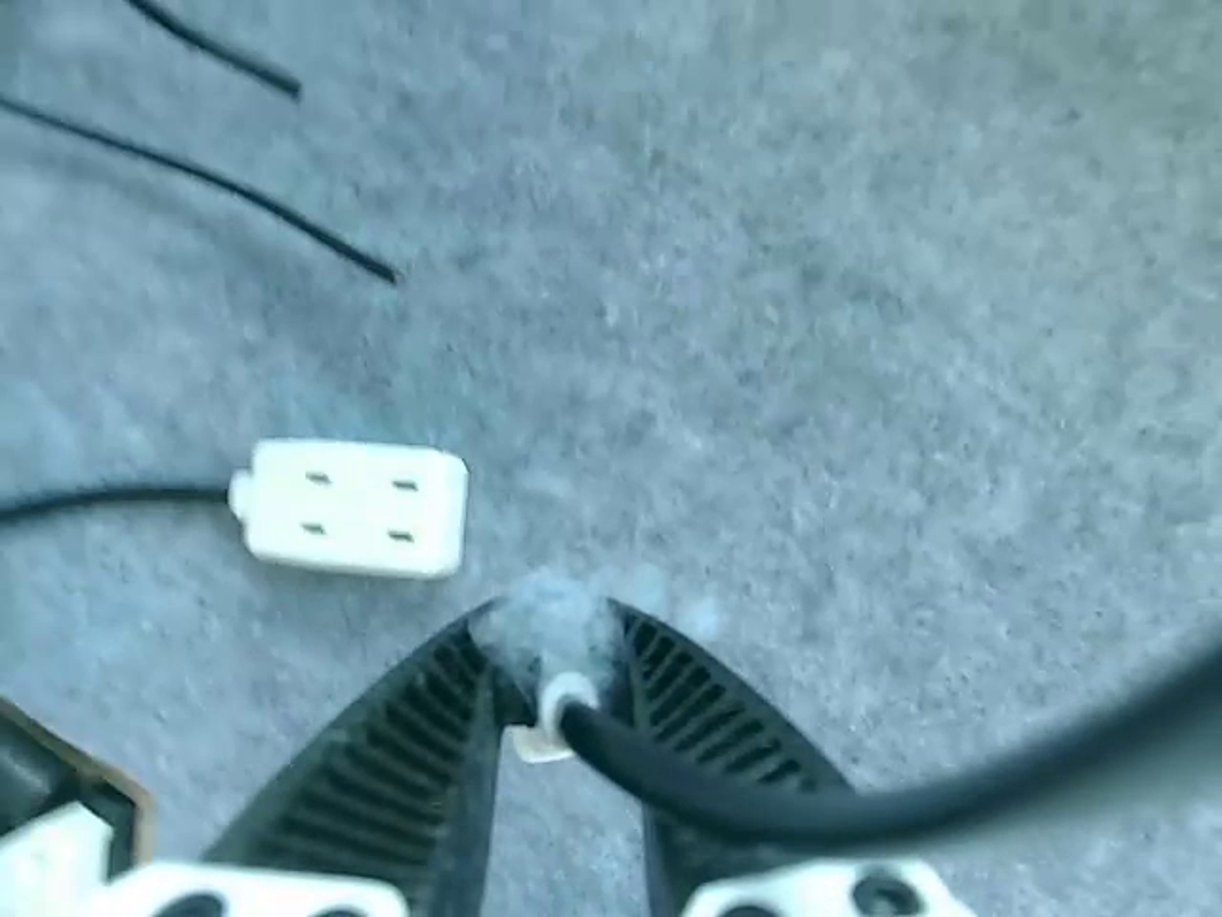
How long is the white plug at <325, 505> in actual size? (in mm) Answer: 58 millimetres.
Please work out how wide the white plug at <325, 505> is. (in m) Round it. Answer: 0.03 metres.
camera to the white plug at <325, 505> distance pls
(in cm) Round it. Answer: 21 centimetres.
